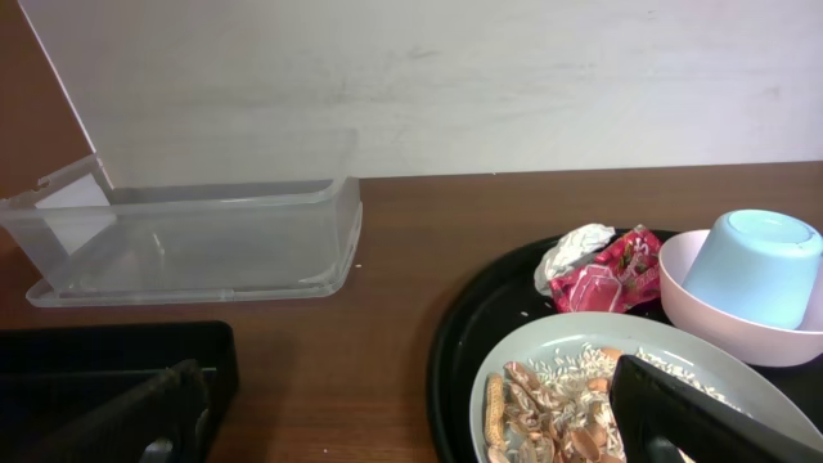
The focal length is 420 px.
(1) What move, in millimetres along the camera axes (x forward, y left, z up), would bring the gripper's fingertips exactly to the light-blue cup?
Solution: 172, -221, 8
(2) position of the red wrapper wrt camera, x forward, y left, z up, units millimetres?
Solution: 353, -172, -42
